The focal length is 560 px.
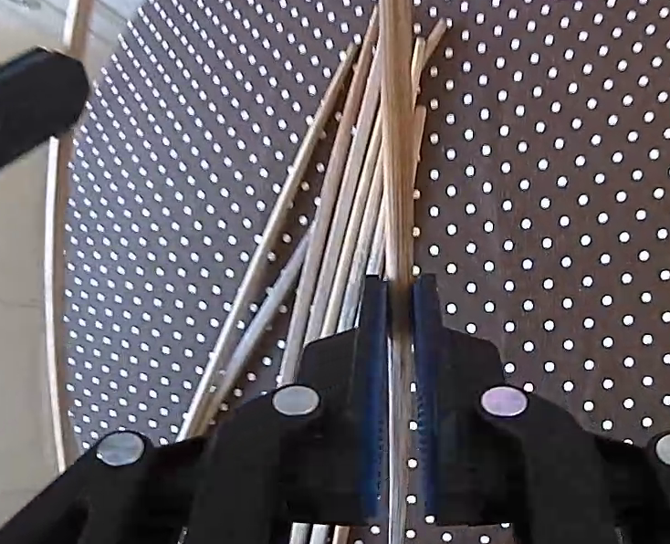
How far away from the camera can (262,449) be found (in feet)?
0.248

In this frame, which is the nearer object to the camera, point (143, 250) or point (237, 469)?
point (237, 469)

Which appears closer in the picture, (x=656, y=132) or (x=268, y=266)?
(x=656, y=132)

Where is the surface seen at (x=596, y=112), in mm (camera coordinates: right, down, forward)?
(113, -66, 217)

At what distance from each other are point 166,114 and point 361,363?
274mm

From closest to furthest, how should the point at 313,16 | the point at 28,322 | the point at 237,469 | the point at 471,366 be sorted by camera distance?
the point at 237,469 → the point at 471,366 → the point at 313,16 → the point at 28,322

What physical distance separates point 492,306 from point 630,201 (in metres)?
0.073

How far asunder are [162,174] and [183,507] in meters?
0.268

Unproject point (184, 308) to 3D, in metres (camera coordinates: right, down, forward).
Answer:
(-0.081, 0.022, 0.297)

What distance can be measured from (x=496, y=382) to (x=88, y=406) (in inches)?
11.99

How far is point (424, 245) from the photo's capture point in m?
0.245

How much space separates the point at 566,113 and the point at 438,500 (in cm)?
19.9

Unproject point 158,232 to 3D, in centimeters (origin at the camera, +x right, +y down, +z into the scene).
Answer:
(-10.1, -2.0, 31.2)

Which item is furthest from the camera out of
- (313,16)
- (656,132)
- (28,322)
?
(28,322)

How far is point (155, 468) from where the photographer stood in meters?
0.077

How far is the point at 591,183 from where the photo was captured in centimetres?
21.7

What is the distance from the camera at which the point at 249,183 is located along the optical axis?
289 mm

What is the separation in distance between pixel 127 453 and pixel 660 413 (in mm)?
200

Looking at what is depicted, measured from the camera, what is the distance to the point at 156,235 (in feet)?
1.026

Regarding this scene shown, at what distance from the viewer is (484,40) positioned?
243 mm

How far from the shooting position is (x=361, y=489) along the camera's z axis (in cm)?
7.7

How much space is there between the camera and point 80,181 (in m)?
0.350
